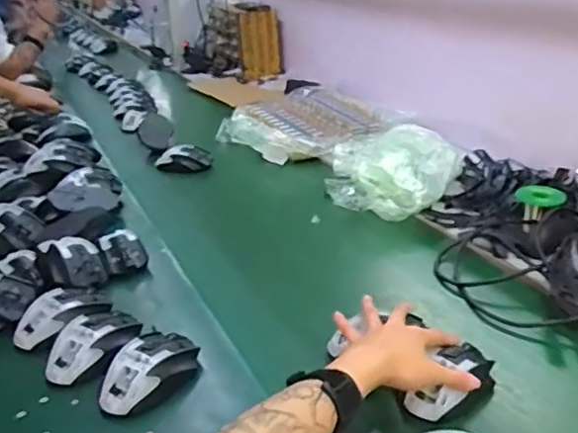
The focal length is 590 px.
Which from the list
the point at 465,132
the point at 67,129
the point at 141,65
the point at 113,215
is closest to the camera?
the point at 113,215

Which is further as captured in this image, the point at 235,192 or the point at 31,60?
the point at 31,60

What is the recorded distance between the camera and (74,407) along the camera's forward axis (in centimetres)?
61.3

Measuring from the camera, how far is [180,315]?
81.4 centimetres

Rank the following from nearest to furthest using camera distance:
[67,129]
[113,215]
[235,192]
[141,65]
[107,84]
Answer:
[113,215] < [235,192] < [67,129] < [107,84] < [141,65]

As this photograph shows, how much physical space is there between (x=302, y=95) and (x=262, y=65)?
444 millimetres

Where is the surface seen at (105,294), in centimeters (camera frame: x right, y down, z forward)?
(-24.1, 10.2, 78.5)

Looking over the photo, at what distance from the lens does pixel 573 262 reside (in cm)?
73.5

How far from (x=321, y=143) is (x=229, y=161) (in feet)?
0.652

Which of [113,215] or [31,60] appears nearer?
[113,215]

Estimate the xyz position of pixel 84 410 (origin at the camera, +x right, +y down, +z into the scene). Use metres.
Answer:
(-0.207, 0.197, 0.606)

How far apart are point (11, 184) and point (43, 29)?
1.475m

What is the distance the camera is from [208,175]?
47.06 inches

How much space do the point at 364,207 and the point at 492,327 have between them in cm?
34.2

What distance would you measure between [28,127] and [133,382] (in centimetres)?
98.7

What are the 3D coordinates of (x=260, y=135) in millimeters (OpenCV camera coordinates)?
(-61, -176, 1298)

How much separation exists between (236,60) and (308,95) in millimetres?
591

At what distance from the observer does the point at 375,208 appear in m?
0.981

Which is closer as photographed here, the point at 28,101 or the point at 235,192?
the point at 235,192

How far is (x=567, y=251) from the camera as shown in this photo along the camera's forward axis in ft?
2.429

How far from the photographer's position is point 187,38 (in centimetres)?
214.0

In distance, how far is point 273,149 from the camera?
127.3cm

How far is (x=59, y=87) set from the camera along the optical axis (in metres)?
2.206
